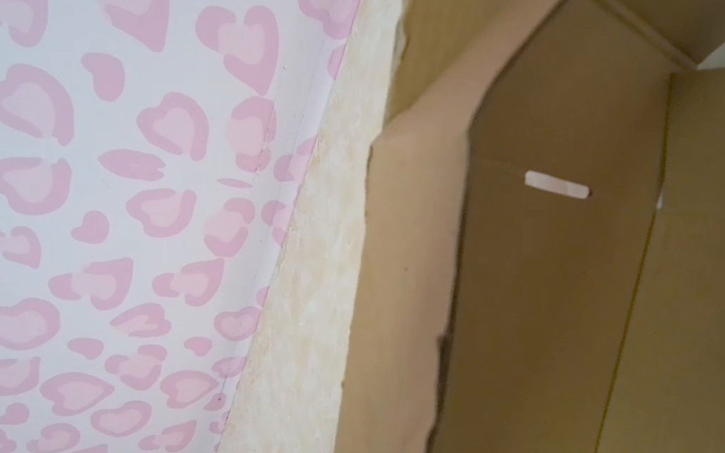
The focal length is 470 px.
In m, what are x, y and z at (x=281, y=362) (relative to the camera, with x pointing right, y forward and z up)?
(-0.089, 0.519, -0.144)

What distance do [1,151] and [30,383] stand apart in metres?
0.27

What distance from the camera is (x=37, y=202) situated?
1.499ft

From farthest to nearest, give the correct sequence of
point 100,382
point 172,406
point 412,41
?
point 172,406, point 100,382, point 412,41

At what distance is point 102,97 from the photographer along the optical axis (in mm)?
434

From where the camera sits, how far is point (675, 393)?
0.17 m

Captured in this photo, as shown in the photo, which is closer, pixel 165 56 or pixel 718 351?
pixel 718 351

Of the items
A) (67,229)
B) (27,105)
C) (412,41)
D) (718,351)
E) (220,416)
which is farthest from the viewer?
(220,416)

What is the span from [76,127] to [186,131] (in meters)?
0.09

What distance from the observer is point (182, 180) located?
499mm

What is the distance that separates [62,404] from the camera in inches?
23.00

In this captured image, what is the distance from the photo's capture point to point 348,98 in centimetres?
44.3

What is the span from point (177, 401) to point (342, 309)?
1.238 ft

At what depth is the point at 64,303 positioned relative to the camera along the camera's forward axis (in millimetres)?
518

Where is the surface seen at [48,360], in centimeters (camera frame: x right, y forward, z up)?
(-35.9, 54.4, -14.5)

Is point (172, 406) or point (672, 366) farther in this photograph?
point (172, 406)

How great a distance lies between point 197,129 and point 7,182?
16.8cm

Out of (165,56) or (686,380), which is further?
(165,56)

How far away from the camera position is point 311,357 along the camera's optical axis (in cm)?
46.0

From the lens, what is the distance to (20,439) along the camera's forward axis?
58.6 cm

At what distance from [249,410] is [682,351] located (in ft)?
1.73

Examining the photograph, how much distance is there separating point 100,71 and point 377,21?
0.24 meters

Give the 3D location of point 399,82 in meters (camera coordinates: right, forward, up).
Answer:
(0.008, 0.104, 0.028)
